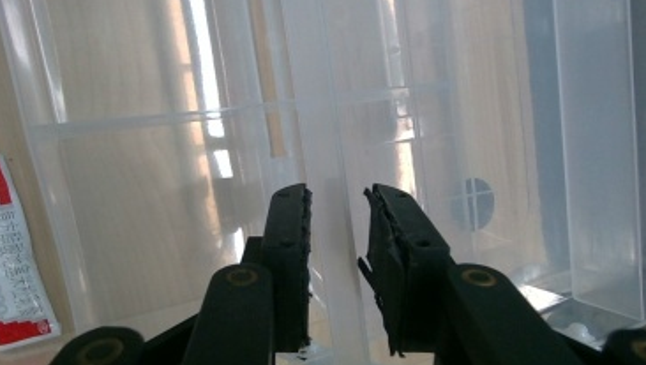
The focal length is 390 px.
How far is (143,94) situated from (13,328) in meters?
0.16

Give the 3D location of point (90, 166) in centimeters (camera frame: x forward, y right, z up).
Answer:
(23.9, -14.9, 1.0)

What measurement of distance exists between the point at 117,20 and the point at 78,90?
0.171ft

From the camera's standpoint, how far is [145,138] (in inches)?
9.90

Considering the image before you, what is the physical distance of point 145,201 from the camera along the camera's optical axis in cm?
25.3

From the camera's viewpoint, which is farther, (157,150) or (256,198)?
(256,198)

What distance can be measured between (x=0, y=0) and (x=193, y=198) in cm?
16.0

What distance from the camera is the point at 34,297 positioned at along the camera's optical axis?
0.22m

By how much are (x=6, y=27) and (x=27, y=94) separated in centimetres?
4.0

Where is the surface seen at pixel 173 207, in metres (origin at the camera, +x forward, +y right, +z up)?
(0.261, -0.103, -0.017)

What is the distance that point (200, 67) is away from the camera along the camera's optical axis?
0.866 feet

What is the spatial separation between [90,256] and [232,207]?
9.7 centimetres

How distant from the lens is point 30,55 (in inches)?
8.84

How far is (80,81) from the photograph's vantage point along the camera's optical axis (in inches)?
9.26

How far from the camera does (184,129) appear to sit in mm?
261

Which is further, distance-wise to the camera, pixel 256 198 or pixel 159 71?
pixel 256 198

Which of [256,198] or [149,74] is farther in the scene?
[256,198]

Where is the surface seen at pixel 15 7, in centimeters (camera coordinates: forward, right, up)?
(22.1, -18.3, 10.4)

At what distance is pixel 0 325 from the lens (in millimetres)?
212

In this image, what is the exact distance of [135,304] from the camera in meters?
0.25

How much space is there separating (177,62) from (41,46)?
0.08 m
